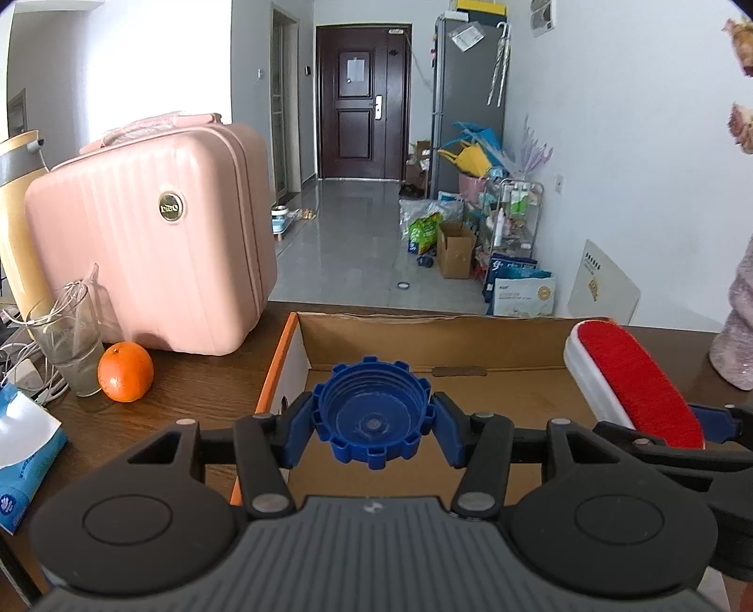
1 inch wide hole, the blue cap pass or not
A) No
B) Yes
A)
Can you tell how far the blue cap is from the camera?
A) 3.9 inches
B) 5.8 inches
C) 2.6 inches
B)
For this image, determine the depth of the pink suitcase.
A) 20.1 inches
B) 9.8 inches
B)
